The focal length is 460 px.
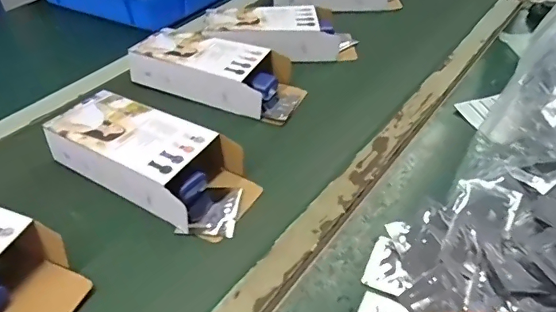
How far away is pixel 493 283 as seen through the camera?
0.411 m

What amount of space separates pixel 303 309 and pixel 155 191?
0.196 meters

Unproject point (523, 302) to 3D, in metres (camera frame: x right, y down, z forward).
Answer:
(0.213, 0.128, 0.397)

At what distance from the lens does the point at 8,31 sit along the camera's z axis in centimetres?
162.2

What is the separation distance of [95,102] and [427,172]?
0.414 m

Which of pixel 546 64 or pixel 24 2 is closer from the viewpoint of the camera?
pixel 546 64

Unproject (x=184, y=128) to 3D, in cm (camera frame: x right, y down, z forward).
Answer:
(-11.0, -3.2, 53.6)

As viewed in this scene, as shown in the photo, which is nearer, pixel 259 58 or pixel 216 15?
pixel 259 58

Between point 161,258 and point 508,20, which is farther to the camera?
point 508,20

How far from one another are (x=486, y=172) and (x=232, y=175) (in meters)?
0.281

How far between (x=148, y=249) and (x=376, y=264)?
265 millimetres

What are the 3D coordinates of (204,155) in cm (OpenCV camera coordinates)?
(-8.6, 0.0, 53.5)

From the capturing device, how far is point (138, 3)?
0.812 metres

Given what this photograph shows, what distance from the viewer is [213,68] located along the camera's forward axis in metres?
0.636

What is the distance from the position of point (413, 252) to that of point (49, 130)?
427 millimetres

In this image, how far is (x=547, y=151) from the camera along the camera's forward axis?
20.69 inches

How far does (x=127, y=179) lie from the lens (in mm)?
502

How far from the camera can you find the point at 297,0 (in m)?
0.862

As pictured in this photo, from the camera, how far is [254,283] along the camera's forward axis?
433mm

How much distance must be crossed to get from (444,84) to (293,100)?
0.223 m

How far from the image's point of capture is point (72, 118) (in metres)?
0.548

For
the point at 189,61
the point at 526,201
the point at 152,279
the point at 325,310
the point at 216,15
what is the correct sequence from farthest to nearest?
1. the point at 216,15
2. the point at 189,61
3. the point at 152,279
4. the point at 526,201
5. the point at 325,310

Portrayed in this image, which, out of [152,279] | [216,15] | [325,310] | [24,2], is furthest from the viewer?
[24,2]
